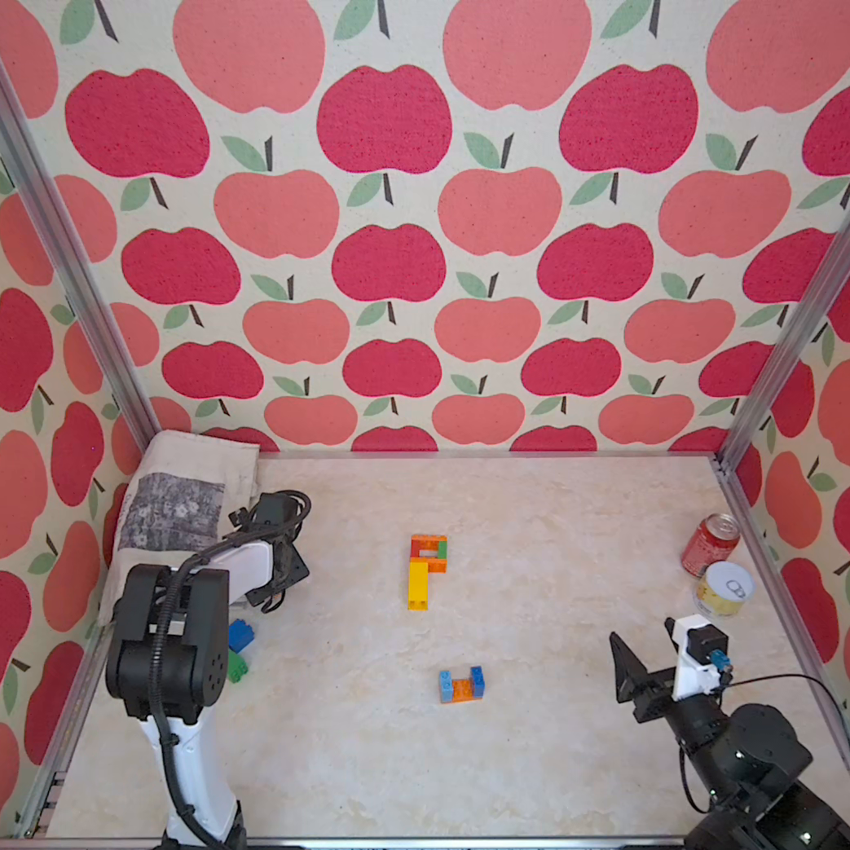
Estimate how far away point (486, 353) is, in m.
1.11
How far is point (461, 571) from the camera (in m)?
1.06
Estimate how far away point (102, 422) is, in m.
1.08
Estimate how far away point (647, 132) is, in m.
0.84
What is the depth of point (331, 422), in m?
1.23
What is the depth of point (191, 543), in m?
1.03
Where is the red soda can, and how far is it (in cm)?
(715, 539), 96.5 cm
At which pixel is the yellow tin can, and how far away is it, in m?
(722, 589), 0.962 m
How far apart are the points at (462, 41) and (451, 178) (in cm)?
16.4
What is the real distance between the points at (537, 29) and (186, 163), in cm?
51.3
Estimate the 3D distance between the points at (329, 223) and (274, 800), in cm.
85.6
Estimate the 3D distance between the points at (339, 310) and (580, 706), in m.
0.76
